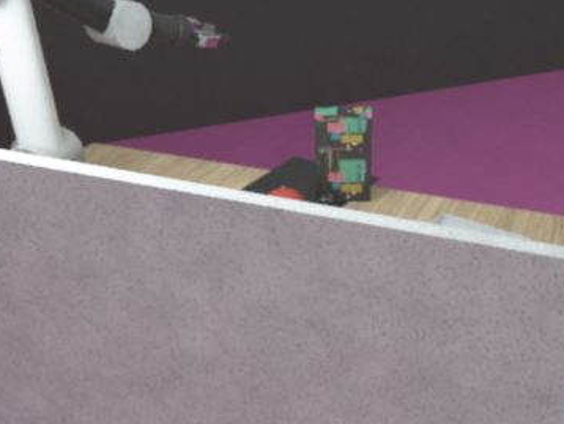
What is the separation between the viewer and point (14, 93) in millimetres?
1110

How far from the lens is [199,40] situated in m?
1.60

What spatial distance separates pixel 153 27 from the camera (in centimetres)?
152.9

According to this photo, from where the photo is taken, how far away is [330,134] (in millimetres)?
1394

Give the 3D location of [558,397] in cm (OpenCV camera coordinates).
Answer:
(25.9, 17.5, 69.9)

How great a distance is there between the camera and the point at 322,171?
1.43 m

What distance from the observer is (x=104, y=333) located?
945mm

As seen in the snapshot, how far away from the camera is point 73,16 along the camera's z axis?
1.41m

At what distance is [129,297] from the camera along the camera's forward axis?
0.89 metres

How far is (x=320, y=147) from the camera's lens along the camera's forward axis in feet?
4.62
